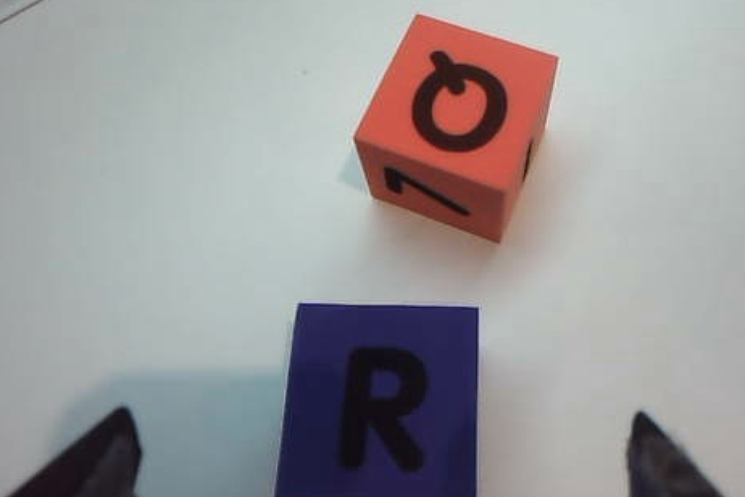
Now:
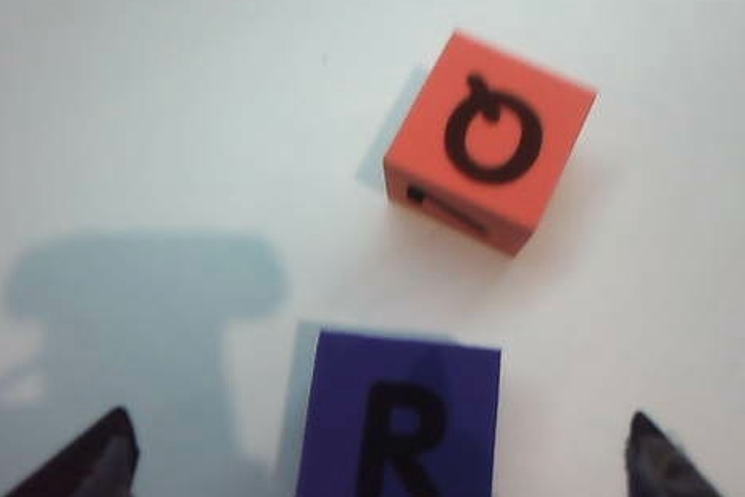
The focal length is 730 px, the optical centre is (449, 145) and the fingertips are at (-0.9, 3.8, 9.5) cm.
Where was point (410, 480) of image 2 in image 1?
[393, 442]
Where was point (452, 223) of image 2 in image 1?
[434, 211]
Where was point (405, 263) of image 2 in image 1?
[392, 257]
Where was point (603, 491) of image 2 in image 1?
[602, 478]
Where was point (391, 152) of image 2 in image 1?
[361, 129]
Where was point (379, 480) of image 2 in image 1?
[362, 445]
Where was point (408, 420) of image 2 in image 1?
[389, 383]
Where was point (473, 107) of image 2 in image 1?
[438, 81]
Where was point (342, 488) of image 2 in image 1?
[326, 457]
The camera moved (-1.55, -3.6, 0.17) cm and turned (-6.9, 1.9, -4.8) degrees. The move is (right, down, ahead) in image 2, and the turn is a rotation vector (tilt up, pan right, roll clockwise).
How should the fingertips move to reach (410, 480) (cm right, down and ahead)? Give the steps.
Same point in image 1: (393, 442)
Lens distortion: small
Corrected for the turn = (393, 442) rotated by (6.9, -1.9, 4.8) degrees = (351, 338)
Parallax in y = 338 - 480 = -142 px
Pixels from centre = 338 - 145 = 193 px
Depth = (focal length · move down - pixels from centre · move ahead) / parallax = (730 · (-3.6) - 193 · 0.17) / (-142) = (-2628 - 32.81) / (-142) = -2660.81 / (-142) = 18.7 cm
Right of the camera = (x - centre x) · depth / focal length = (410 - 449) · 18.7 / 730 = -1.0 cm
Down from the camera = (y - centre y) · depth / focal length = (480 - 145) · 18.7 / 730 = 8.6 cm
From the fingertips = (right, down, depth) - fingertips = (-1.0, 8.6, 18.7) - (-0.9, 3.8, 9.5) = (-0.1, 4.8, 9.2) cm
Between the fingers? no
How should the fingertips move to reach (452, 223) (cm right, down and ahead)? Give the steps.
Same point in image 1: (434, 211)
Lens distortion: small
Corrected for the turn = (434, 211) rotated by (6.9, -1.9, 4.8) degrees = (408, 121)
Parallax in y = 121 - 223 = -102 px
Pixels from centre = 121 - 145 = -24 px
Depth = (focal length · move down - pixels from centre · move ahead) / parallax = (730 · (-3.6) - (-24) · 0.17) / (-102) = (-2628 - (-4.08)) / (-102) = -2623.92 / (-102) = 25.7 cm
Right of the camera = (x - centre x) · depth / focal length = (452 - 449) · 25.7 / 730 = 0.1 cm
Down from the camera = (y - centre y) · depth / focal length = (223 - 145) · 25.7 / 730 = 2.7 cm
From the fingertips = (right, down, depth) - fingertips = (0.1, 2.7, 25.7) - (-0.9, 3.8, 9.5) = (1.0, -1.1, 16.2) cm
Between the fingers? no
